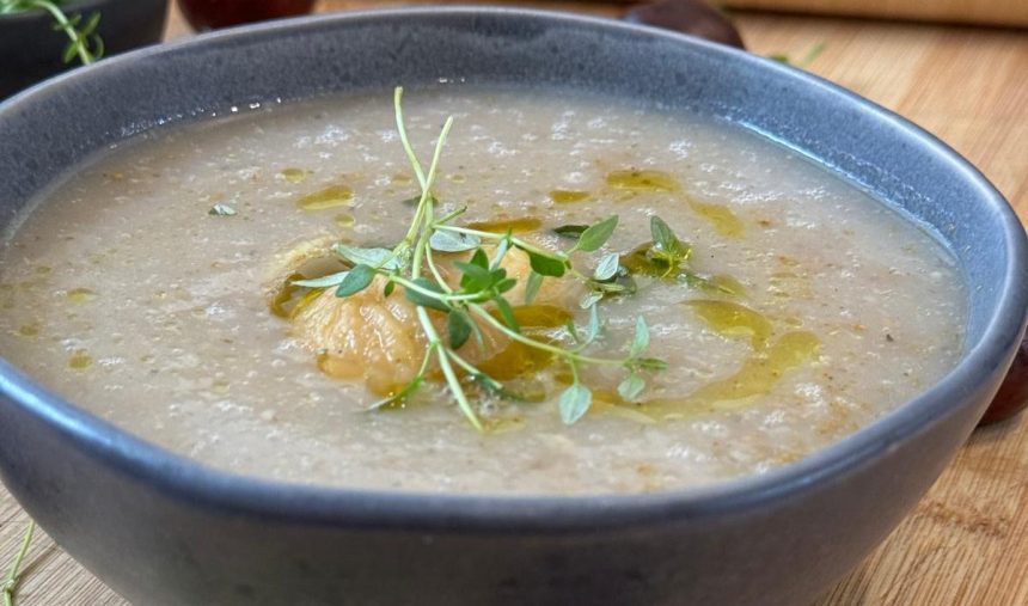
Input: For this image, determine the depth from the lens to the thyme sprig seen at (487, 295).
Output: 30.2 cm
